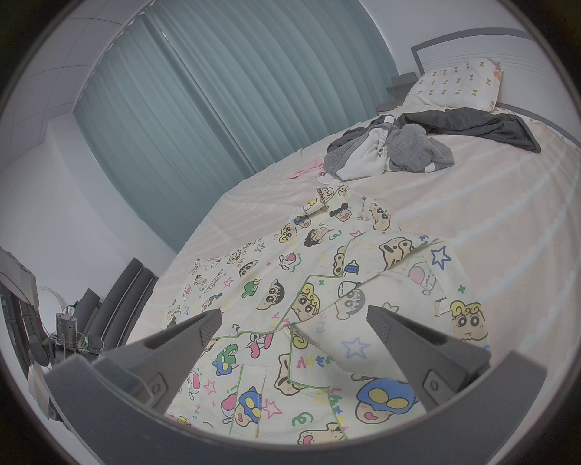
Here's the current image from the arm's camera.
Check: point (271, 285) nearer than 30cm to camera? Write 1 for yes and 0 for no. 1
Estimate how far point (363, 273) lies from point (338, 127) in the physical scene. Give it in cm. roughly 150.7cm
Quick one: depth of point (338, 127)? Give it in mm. 1237mm, roughly.
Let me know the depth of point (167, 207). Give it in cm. Looks like 159.4cm.
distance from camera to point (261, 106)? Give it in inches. I'd say 43.0in.
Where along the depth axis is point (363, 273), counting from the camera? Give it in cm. I'd estimate 17.7cm.
